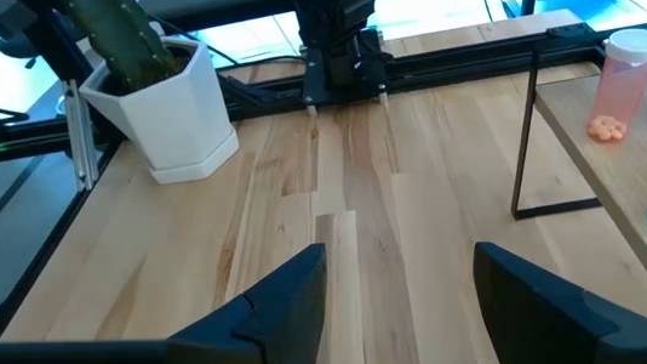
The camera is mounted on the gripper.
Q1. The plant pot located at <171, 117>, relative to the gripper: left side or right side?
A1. I'd say left.

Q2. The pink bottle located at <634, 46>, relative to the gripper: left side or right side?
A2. I'd say right.

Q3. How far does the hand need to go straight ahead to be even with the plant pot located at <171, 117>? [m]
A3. 0.349 metres in the pointing direction.

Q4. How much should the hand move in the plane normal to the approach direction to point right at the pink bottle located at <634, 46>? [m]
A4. It's 0.129 metres to the right and 0.055 metres up.

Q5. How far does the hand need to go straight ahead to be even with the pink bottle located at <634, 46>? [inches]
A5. Something like 4.8 inches.

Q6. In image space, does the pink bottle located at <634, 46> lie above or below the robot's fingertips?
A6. In the frame, the pink bottle located at <634, 46> is above the robot's fingertips.

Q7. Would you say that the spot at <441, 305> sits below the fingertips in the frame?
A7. Yes.

